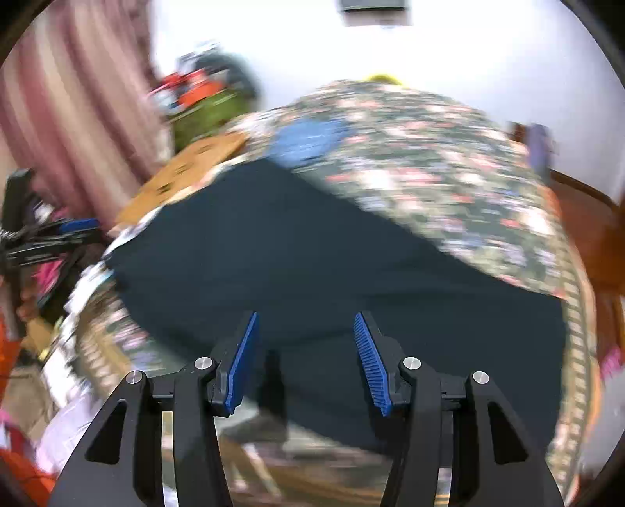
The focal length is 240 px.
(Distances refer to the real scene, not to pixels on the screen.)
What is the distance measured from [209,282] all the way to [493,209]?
1.279 feet

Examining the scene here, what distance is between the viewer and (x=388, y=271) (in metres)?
0.203

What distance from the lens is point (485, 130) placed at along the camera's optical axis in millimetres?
392

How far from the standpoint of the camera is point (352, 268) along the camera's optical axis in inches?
8.10

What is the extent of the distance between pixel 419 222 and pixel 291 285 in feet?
0.652

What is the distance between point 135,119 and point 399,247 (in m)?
1.912

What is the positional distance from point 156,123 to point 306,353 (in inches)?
76.69

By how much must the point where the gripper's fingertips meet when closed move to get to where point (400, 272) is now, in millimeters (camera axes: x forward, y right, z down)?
(73, 83, -25)

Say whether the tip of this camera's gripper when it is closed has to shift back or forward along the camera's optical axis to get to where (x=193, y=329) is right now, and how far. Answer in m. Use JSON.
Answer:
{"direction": "forward", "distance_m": 0.042}

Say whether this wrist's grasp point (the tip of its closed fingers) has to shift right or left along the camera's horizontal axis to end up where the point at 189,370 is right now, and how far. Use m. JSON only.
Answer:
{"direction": "left", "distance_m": 0.040}

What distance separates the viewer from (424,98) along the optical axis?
21.63 inches

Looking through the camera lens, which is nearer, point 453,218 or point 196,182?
point 453,218

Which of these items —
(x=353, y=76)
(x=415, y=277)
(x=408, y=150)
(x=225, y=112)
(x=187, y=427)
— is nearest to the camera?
(x=187, y=427)

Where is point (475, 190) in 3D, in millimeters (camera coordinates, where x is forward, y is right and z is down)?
(310, 276, -112)

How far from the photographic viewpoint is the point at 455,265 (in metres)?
0.212

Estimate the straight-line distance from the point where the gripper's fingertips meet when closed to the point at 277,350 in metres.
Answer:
0.045

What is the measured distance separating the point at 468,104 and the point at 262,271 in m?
1.649

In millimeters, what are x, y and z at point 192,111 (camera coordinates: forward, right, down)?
(1276, -762, -999)

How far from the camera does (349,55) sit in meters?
1.081

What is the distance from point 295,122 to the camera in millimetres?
639

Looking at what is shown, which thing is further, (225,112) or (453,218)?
(225,112)

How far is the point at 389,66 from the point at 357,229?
1478mm

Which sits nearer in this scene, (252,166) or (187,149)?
(252,166)

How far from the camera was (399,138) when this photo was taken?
43.7 centimetres

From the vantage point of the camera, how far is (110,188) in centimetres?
116.5

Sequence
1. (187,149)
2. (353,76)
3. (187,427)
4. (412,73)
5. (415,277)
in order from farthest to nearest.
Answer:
(353,76) > (412,73) > (187,149) > (415,277) > (187,427)

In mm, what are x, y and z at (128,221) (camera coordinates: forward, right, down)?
(631, -582, -125)
